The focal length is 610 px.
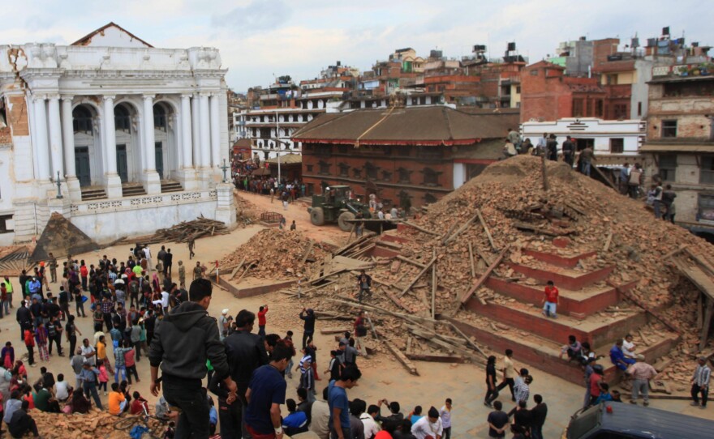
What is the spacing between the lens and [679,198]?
3378cm

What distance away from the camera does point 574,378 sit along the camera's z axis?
16797mm

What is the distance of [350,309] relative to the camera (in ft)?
71.4

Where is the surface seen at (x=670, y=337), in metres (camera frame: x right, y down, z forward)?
(9.63, 3.62, 18.66)

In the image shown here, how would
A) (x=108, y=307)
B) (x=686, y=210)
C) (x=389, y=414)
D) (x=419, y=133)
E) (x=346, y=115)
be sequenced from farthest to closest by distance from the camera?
(x=346, y=115) → (x=419, y=133) → (x=686, y=210) → (x=108, y=307) → (x=389, y=414)

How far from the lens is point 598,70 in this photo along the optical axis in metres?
46.3

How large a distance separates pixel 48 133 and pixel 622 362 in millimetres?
34036

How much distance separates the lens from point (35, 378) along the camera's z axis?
56.2 ft

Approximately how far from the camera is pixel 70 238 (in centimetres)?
3447

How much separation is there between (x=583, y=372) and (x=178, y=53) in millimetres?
34295

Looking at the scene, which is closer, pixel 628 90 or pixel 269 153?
pixel 628 90

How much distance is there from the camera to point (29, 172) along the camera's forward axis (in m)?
36.8

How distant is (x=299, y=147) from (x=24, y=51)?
40.0 metres

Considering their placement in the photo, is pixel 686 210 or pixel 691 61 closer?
pixel 686 210

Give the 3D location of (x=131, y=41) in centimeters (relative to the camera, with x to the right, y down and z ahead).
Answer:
(-1591, -1258, 4294)

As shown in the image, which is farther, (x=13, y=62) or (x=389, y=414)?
(x=13, y=62)

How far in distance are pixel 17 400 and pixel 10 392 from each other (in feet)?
6.31

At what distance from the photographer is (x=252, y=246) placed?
2869 cm

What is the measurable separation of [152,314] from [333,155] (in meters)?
33.7

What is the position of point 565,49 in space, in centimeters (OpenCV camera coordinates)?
(2556, -2098, 7462)

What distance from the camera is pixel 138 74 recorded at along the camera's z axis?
128 feet

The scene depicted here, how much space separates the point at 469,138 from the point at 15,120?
2830 centimetres

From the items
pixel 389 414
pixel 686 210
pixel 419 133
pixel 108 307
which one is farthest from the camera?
pixel 419 133
